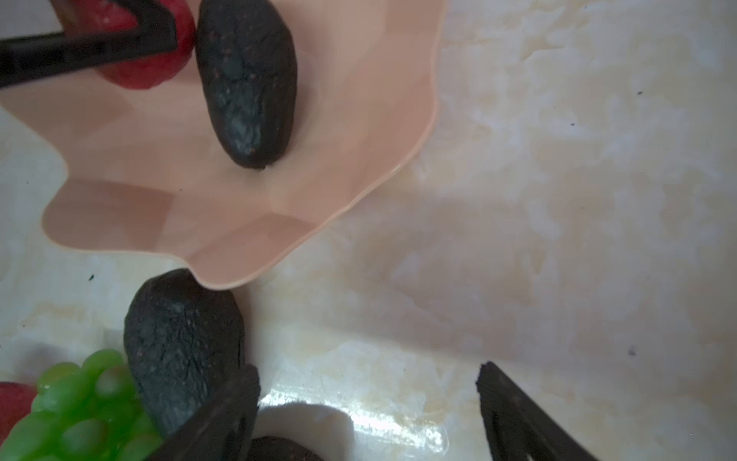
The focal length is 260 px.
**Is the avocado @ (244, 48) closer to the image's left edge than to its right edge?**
Yes

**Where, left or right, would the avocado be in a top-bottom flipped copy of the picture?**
Left

